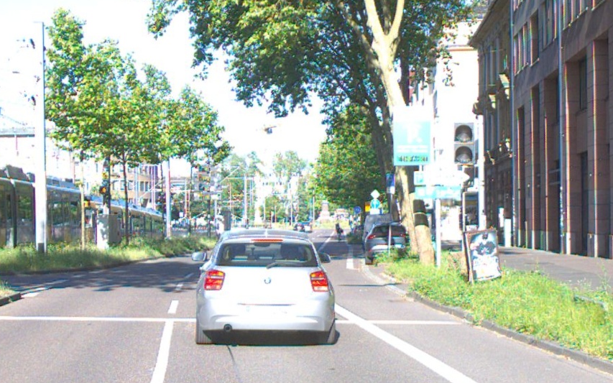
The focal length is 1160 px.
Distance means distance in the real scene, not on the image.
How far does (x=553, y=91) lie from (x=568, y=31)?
6600 mm

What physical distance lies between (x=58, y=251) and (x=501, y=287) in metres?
22.7

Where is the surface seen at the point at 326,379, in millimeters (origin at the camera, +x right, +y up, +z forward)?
(203, -1784, 11533)

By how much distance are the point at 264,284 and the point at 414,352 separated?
1963mm

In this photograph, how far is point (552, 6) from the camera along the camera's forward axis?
167ft

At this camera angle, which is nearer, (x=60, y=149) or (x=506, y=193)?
(x=60, y=149)

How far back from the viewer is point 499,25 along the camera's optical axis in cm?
6858

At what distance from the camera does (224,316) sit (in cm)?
1355

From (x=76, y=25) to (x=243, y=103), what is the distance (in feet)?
55.7

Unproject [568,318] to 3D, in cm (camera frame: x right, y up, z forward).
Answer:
(335, -155, 1478)

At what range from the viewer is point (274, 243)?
13.9 meters

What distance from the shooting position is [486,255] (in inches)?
844

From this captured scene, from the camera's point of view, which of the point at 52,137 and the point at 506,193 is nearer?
the point at 52,137

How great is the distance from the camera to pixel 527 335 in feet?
50.3

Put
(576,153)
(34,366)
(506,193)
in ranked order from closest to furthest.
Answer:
(34,366) → (576,153) → (506,193)

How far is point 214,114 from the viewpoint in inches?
2732

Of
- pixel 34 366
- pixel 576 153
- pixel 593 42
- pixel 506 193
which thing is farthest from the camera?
pixel 506 193

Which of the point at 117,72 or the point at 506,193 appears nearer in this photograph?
the point at 117,72

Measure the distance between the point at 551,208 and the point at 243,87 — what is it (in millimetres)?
15906

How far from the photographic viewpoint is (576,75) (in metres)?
46.7

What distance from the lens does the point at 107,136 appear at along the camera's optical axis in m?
49.2

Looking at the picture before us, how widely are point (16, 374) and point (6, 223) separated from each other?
31130 mm

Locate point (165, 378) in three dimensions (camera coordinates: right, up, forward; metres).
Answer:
(-1.42, -1.78, 11.60)
